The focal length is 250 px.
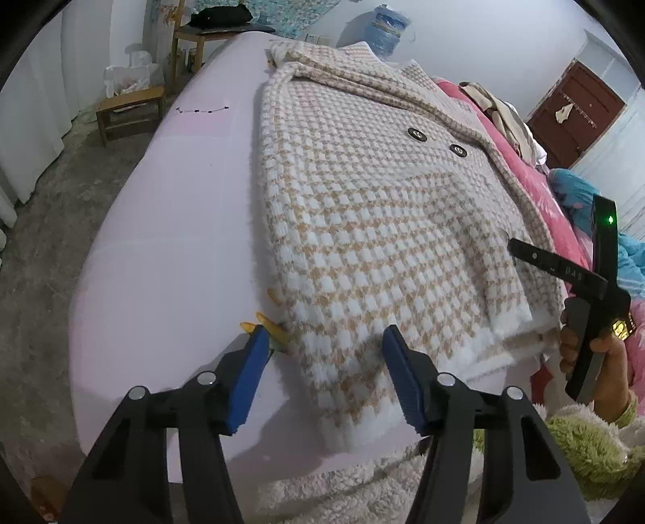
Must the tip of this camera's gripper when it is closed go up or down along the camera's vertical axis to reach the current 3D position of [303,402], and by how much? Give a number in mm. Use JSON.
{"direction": "down", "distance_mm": 27}

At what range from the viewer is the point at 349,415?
9.5cm

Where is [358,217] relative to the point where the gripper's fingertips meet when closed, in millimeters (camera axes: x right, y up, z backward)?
(22, 67, -18)

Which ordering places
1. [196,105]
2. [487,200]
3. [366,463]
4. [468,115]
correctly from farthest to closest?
[468,115], [487,200], [196,105], [366,463]

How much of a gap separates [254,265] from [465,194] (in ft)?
0.566

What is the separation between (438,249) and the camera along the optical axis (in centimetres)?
15.9

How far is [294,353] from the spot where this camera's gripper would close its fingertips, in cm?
2.7

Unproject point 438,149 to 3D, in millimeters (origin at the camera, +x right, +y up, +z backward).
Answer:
(131, 138, -235)

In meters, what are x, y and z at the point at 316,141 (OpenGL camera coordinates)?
(-0.005, 0.102, -0.176)

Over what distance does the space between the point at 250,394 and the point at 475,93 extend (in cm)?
83.0

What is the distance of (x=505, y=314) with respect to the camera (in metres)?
0.137

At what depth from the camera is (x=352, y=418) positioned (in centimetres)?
9.5

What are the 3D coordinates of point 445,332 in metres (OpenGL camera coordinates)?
(0.072, -0.037, -0.131)

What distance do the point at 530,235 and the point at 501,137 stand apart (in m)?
0.325

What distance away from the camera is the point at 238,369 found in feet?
0.244

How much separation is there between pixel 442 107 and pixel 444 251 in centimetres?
33.0

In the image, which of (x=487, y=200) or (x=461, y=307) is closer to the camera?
(x=461, y=307)

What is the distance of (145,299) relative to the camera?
3.87 inches

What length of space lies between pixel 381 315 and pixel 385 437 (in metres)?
0.068

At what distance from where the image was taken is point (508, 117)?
0.451 meters

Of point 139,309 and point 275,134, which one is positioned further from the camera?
point 275,134

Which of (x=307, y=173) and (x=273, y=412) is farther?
(x=307, y=173)

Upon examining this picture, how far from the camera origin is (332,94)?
0.237 m

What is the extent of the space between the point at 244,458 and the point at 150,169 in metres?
0.177

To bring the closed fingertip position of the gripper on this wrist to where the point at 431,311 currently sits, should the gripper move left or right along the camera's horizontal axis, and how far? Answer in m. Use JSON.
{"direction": "right", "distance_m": 0.064}

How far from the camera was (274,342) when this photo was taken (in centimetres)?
11.2

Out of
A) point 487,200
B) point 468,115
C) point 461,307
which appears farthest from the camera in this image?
point 468,115
